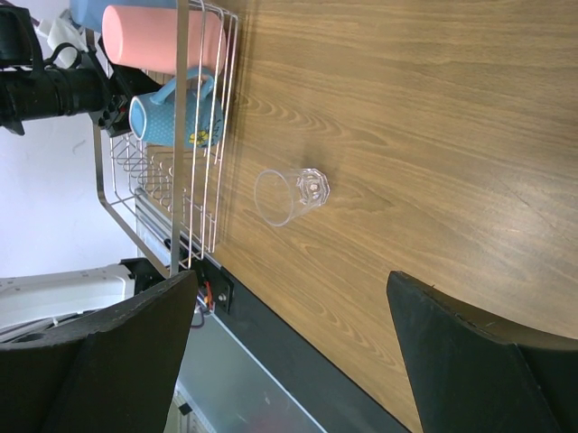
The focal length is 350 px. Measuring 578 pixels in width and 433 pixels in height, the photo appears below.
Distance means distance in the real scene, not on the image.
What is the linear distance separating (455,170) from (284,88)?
0.23 metres

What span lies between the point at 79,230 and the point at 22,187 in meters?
0.15

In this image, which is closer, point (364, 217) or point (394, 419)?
point (364, 217)

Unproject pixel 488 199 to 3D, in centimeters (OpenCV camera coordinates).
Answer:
(16.7, -1.6, 30.0)

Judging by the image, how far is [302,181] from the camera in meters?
0.40

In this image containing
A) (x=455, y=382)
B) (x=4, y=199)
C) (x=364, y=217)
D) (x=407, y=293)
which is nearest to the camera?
(x=455, y=382)

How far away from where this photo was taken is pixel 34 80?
16.43 inches

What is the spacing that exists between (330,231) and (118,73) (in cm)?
34.9

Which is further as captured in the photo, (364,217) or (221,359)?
(221,359)

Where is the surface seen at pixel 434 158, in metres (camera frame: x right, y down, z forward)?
(0.131, -0.056, 0.325)

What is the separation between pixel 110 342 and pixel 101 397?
11mm

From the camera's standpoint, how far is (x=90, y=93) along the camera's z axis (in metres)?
0.47

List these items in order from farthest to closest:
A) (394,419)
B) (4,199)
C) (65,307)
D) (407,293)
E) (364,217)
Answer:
(4,199) > (65,307) > (394,419) > (364,217) > (407,293)

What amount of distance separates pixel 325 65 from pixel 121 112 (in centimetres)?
29.2

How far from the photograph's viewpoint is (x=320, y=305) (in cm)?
48.2

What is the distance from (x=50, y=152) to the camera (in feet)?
2.29

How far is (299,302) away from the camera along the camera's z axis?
20.23 inches

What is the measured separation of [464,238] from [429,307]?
24.3 cm

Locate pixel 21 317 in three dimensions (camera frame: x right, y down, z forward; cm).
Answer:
(-36.9, 13.3, 47.4)

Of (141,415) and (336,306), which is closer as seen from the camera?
(141,415)

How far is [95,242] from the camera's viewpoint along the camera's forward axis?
2.797 ft

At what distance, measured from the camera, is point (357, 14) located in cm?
34.7

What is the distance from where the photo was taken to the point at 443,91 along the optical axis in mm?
306
